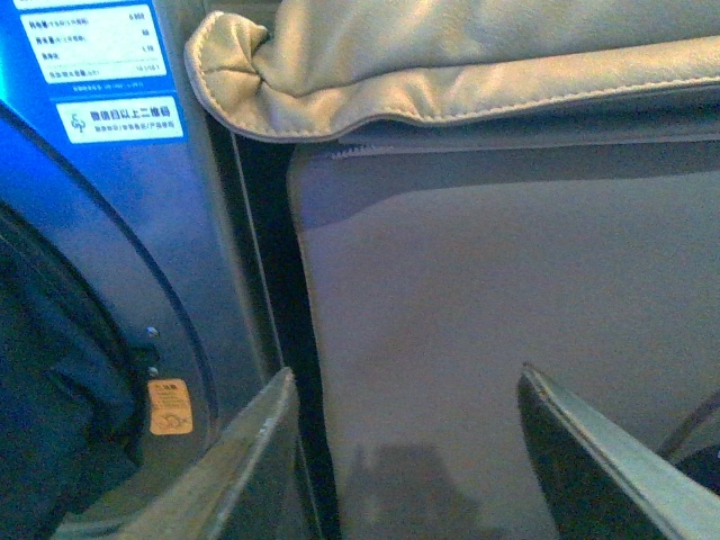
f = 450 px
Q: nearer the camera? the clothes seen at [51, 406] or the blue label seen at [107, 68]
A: the blue label
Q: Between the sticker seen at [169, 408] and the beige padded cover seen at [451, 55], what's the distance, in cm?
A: roughly 31.8cm
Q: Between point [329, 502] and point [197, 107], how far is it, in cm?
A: roughly 39.2cm
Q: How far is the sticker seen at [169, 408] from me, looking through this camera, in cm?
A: roughly 35.1cm
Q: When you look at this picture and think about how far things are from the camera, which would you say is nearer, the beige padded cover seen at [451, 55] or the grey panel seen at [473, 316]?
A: the beige padded cover
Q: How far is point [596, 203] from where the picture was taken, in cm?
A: roughly 24.8cm
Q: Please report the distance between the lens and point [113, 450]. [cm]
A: roughly 35.8cm
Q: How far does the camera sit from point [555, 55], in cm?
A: roughly 20.5cm
